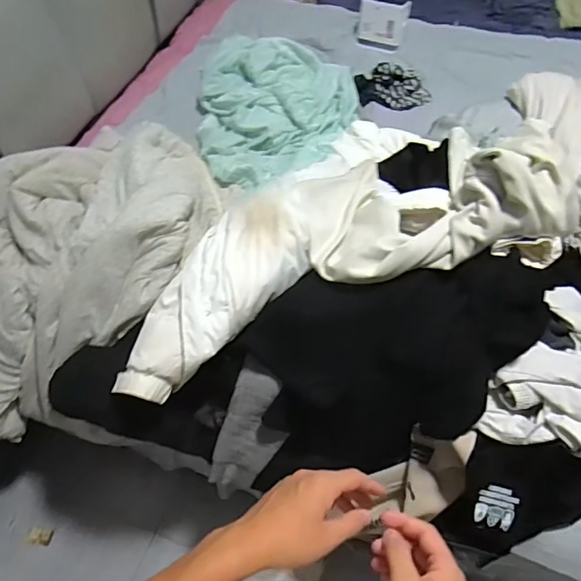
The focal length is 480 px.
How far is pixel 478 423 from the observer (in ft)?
2.63

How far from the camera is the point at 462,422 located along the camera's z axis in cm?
81.6

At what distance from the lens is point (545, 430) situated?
78.1cm

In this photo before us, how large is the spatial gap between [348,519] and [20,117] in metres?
1.56

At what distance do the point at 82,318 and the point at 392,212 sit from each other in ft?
2.44

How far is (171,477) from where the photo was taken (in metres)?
1.45

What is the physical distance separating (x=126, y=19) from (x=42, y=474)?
5.326 feet

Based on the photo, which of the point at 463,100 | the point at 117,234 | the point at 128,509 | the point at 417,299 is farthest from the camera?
the point at 463,100

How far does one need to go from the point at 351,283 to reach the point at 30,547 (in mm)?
1309

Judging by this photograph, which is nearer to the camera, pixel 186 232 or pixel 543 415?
pixel 543 415

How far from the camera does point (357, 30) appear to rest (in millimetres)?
1988

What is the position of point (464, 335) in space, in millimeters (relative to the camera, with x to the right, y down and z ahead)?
(298, 77, 821)

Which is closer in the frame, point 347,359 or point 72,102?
point 347,359

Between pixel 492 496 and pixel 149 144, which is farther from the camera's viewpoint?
pixel 149 144

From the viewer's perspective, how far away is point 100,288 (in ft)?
3.50

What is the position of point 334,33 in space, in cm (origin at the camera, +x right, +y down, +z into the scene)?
(20.2, -117.4, 218.5)

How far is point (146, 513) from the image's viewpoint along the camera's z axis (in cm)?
143.3

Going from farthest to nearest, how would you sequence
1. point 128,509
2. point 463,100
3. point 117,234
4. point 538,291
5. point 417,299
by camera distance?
point 463,100 > point 128,509 > point 117,234 > point 417,299 > point 538,291

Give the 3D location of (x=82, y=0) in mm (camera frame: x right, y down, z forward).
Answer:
(-697, -973, 1609)

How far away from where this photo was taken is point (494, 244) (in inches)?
34.73

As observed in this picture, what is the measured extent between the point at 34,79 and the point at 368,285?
1.31 metres

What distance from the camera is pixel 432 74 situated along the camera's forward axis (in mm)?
1783

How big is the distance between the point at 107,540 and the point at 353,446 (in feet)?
3.06
